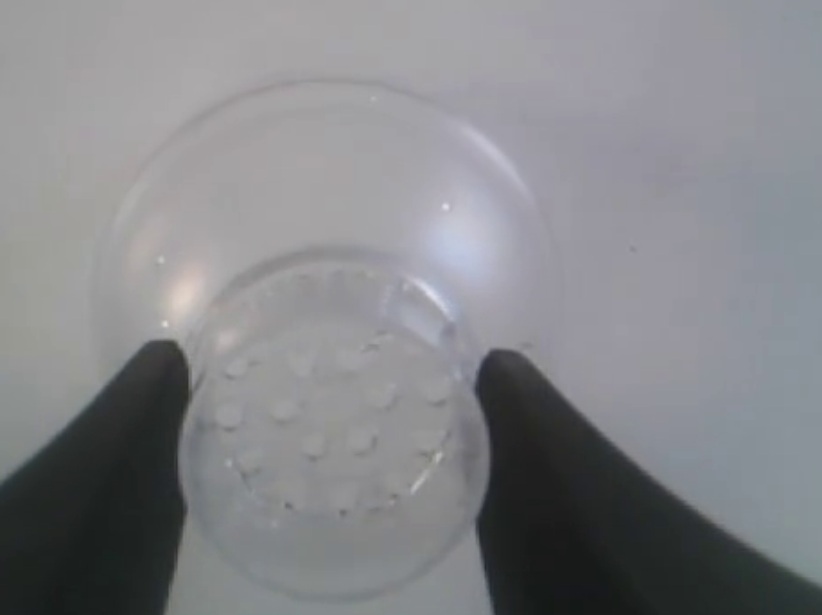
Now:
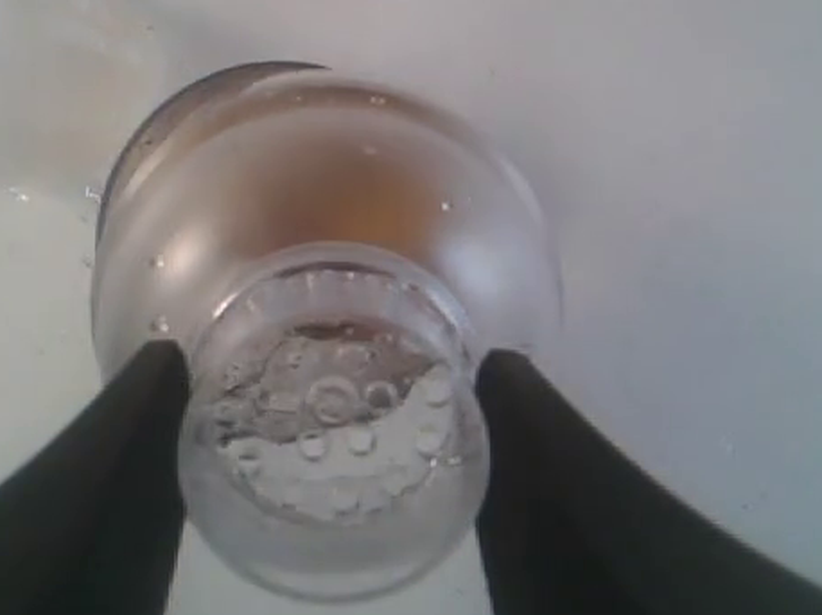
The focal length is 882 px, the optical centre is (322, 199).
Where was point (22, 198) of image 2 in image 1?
out of view
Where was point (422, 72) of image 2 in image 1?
out of view
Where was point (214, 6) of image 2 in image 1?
out of view
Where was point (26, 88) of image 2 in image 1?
out of view
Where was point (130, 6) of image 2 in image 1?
out of view
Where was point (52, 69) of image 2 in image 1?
out of view
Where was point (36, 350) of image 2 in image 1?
out of view
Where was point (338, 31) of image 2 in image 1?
out of view
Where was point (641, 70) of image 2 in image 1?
out of view
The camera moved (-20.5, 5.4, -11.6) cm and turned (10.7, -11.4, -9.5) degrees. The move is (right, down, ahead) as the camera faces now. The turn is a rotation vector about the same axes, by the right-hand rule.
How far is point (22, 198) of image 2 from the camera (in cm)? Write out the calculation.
In image 1: out of view, so can't triangulate
Depth ≈ 36.3 cm
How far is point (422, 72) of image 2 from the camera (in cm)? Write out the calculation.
In image 1: out of view, so can't triangulate
Depth ≈ 33.4 cm
